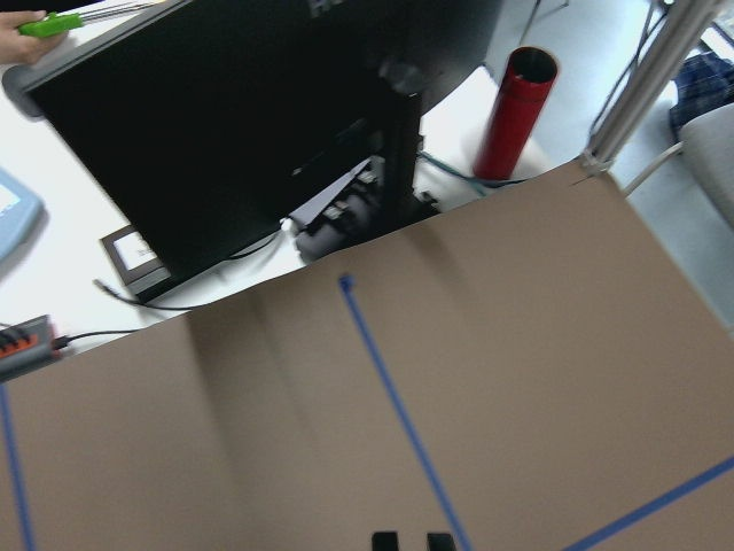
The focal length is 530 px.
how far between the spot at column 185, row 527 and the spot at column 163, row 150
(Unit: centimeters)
Roughly 35.0 centimeters.
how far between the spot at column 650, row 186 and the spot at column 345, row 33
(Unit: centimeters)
Roughly 180.5 centimeters.
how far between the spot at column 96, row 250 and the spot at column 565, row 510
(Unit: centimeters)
Roughly 66.0 centimeters.
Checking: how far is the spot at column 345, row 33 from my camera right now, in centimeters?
49.0 centimeters, roughly.
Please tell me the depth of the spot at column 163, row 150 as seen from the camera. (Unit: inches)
Somewhere near 16.9 inches.
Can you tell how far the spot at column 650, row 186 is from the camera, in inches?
Maybe 76.7 inches.
